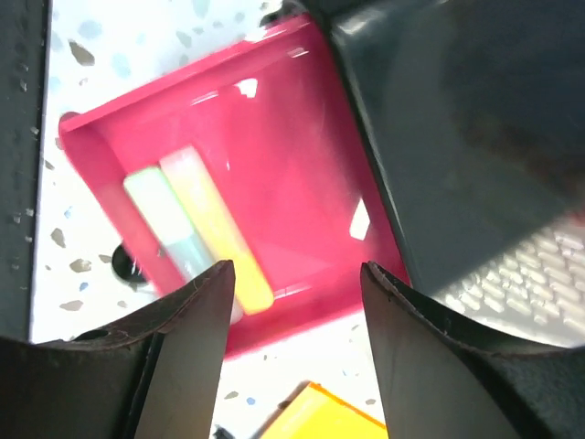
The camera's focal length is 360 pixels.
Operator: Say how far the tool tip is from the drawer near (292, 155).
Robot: 91 mm
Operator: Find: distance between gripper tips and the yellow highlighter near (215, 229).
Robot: 90 mm
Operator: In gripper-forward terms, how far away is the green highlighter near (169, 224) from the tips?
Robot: 57 mm
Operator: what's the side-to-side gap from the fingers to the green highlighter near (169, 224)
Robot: 77 mm to the left
